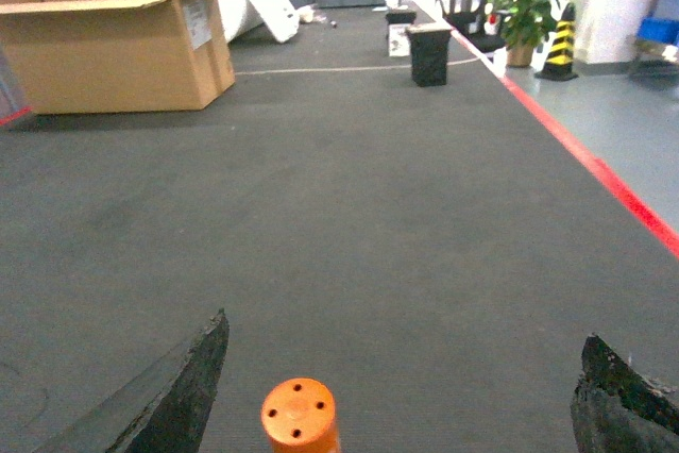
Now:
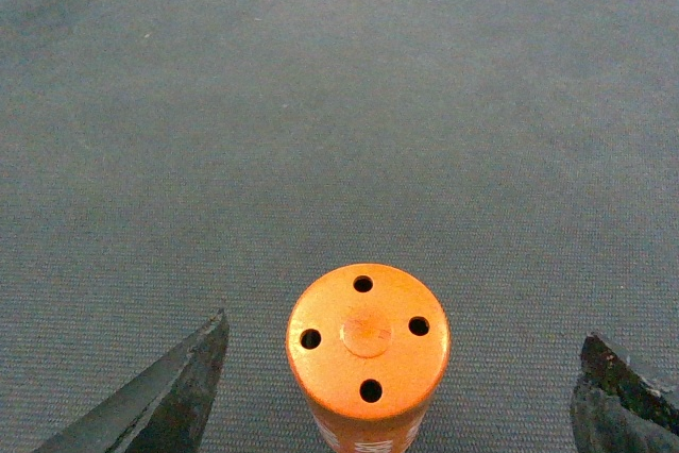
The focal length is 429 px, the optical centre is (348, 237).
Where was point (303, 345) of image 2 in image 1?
[269, 415]
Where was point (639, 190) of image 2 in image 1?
[486, 329]
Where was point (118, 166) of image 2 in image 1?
[164, 325]
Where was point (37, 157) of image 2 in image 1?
[112, 321]
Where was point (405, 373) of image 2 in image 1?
[311, 424]
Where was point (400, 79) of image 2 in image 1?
[347, 258]
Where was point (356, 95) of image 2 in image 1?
[318, 271]
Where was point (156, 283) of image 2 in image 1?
hidden
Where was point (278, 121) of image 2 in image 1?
[267, 291]
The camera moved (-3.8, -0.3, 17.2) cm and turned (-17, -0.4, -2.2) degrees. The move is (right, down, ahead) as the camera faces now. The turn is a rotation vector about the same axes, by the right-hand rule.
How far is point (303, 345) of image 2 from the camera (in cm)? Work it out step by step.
In image 1: (269, 415)
Lens distortion: small
With the camera's turn undone = (269, 415) rotated by (17, 0.4, 2.2) degrees = (274, 276)
Shift in y = 276 - 345 = -69 px
Pixels from centre = 276 - 237 = 39 px
Depth = (focal length × move down - pixels from centre × move ahead) / shift = (429 × (-0.3) - 39 × 17.2) / (-69) = (-128.7 - 670.8) / (-69) = -799.5 / (-69) = 11.6 cm
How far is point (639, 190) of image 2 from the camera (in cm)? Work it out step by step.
In image 1: (486, 329)
Lens distortion: small
With the camera's turn undone = (486, 329) rotated by (17, 0.4, 2.2) degrees = (485, 206)
Shift in x = 485 - 639 = -154 px
Pixels from centre = 485 - 348 = 137 px
Depth = (focal length × move right - pixels from centre × move ahead) / shift = (429 × (-3.8) - 137 × 17.2) / (-154) = (-1630.2 - 2356.4) / (-154) = -3986.6 / (-154) = 25.9 cm
